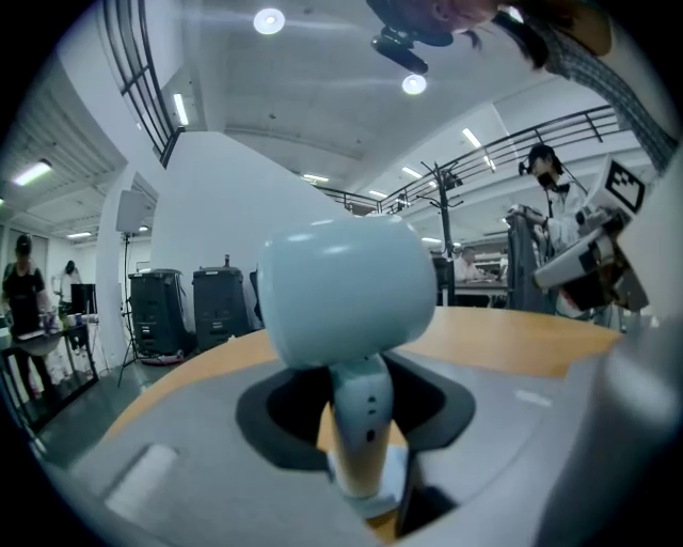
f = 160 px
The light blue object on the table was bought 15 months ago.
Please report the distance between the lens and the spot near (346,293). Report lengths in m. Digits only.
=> 0.06
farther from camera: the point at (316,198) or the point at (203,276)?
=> point at (316,198)
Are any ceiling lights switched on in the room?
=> Yes, several ceiling lights are on.
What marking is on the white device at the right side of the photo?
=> black and white square marker
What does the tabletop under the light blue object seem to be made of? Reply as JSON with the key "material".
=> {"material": "wood"}
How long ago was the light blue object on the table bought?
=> The light blue object was bought 15 months ago.
